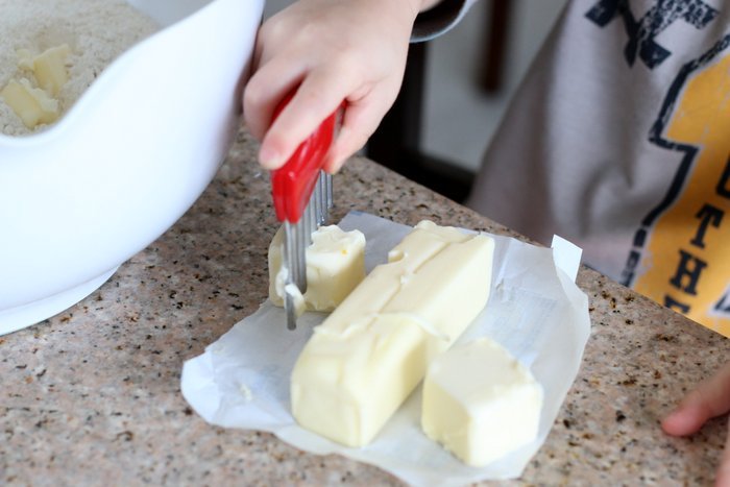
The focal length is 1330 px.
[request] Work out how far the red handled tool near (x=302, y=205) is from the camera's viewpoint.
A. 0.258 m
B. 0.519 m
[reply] B
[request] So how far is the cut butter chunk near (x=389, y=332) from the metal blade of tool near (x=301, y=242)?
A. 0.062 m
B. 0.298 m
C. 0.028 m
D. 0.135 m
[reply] A
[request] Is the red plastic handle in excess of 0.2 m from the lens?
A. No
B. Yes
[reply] B
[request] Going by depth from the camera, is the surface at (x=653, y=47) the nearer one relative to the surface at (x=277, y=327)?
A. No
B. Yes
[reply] A
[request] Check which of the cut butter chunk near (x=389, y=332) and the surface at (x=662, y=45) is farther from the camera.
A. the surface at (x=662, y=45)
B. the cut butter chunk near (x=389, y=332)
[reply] A
